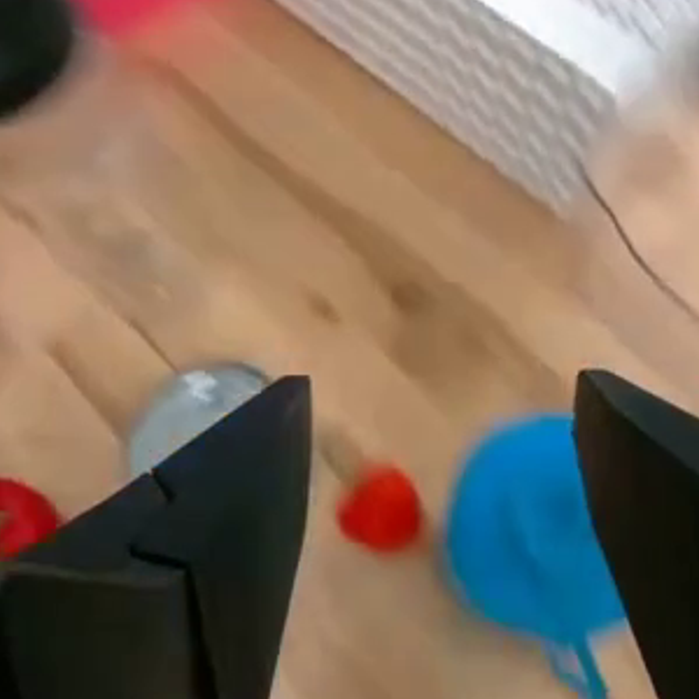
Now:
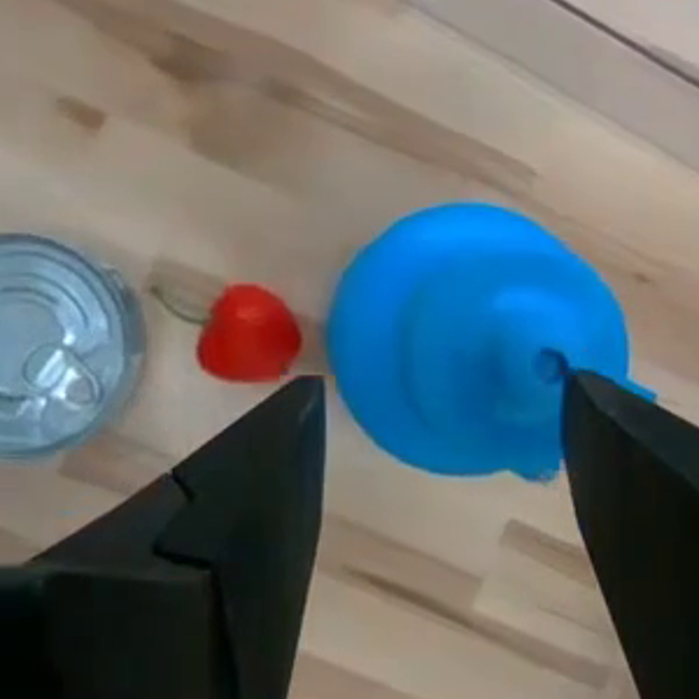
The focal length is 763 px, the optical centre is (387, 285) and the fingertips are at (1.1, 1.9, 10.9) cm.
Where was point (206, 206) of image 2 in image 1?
[383, 402]
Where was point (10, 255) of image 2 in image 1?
[235, 379]
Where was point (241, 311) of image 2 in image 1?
[379, 486]
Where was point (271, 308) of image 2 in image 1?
[403, 494]
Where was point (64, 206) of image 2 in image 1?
[285, 363]
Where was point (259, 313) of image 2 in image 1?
[393, 493]
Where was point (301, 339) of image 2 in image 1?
[419, 530]
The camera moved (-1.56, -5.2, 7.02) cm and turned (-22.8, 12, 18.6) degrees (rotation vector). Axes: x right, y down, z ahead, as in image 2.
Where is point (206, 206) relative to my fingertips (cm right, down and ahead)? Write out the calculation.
In image 1: (383, 402)
Lens distortion: small
Without the rotation = (383, 402) rotated by (22.8, -12, -18.6) degrees = (208, 119)
Shift in y = 119 − 206 = -87 px
Pixels from centre = 119 − 285 = -166 px
Depth = (focal length × move down − pixels from centre × move ahead) / shift = (763 × (-5.2) − (-166) × 7.02) / (-87) = (-3967.6 − (-1165.32)) / (-87) = -2802.28 / (-87) = 32.2 cm
Right of the camera = (x − centre x) × depth / focal length = (206 − 387) × 32.2 / 763 = -7.6 cm
Down from the camera = (y − centre y) × depth / focal length = (206 − 285) × 32.2 / 763 = -3.3 cm
Offset = (right, down, depth) − fingertips = (-7.6, -3.3, 32.2) − (1.1, 1.9, 10.9) = (-8.7, -5.2, 21.3) cm
Would the fingertips close on that exact spot? no
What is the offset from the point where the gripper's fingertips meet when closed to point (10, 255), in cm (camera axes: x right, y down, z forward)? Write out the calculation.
In image 1: (235, 379)
Lens distortion: small
Without the rotation = (235, 379) rotated by (22.8, -12, -18.6) degrees = (46, 147)
Shift in y = 147 − 255 = -108 px
Pixels from centre = 147 − 285 = -138 px
Depth = (focal length × move down − pixels from centre × move ahead) / shift = (763 × (-5.2) − (-138) × 7.02) / (-108) = (-3967.6 − (-968.76)) / (-108) = -2998.84 / (-108) = 27.8 cm
Right of the camera = (x − centre x) × depth / focal length = (10 − 387) × 27.8 / 763 = -13.7 cm
Down from the camera = (y − centre y) × depth / focal length = (255 − 285) × 27.8 / 763 = -1.1 cm
Offset = (right, down, depth) − fingertips = (-13.7, -1.1, 27.8) − (1.1, 1.9, 10.9) = (-14.8, -3.0, 16.9) cm
Would the fingertips close on that exact spot? no
